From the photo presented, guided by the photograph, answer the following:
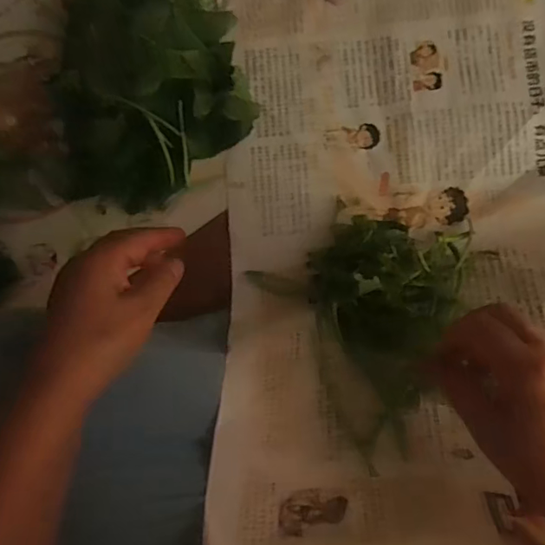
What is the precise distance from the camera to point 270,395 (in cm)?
39.4

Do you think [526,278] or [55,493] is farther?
[526,278]

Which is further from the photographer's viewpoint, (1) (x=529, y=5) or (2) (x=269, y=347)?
(1) (x=529, y=5)

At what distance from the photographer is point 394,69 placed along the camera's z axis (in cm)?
48.1

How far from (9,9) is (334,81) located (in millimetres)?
363

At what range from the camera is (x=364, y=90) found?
1.588ft

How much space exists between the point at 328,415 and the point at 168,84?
32.9 centimetres

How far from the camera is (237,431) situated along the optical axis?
37.1cm

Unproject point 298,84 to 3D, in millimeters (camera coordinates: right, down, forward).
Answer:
(26, -184, 492)

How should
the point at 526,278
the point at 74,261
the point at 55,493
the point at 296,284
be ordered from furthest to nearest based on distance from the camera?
the point at 296,284 > the point at 526,278 > the point at 74,261 > the point at 55,493

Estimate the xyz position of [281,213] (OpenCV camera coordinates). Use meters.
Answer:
(0.008, -0.056, 0.483)

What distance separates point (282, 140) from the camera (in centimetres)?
49.0

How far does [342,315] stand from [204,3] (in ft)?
1.110

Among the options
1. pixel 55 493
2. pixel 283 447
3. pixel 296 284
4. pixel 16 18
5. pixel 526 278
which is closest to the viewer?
pixel 55 493

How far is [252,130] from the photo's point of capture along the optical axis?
492mm

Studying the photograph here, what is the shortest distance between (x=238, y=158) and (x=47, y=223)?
211 mm

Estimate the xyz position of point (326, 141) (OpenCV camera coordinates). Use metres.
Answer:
(0.052, -0.126, 0.483)

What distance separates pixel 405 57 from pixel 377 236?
0.596ft

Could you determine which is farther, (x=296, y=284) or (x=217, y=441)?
(x=296, y=284)

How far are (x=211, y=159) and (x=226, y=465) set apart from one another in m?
0.283

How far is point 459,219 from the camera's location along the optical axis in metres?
0.459

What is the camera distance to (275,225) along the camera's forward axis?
1.583 feet

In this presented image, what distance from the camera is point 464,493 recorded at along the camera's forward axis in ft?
1.150
